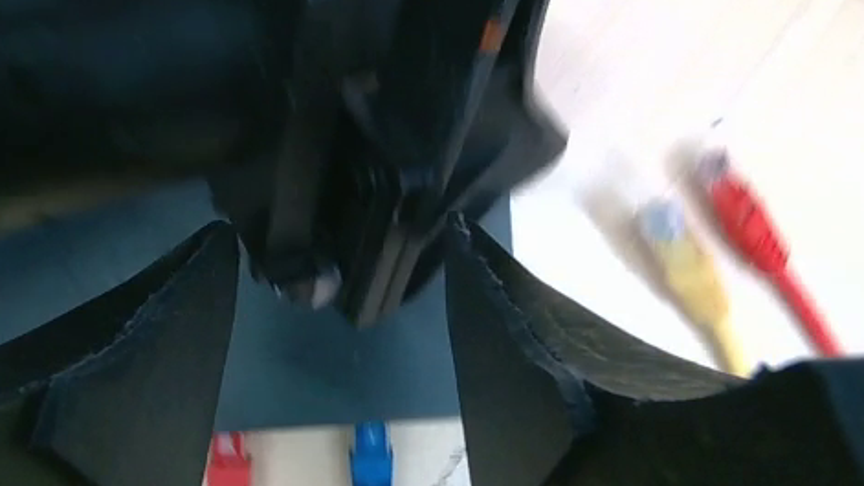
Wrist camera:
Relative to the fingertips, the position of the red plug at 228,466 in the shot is lower.
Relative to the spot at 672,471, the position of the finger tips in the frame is higher.
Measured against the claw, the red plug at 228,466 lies left.
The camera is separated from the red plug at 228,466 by 22.4 cm.
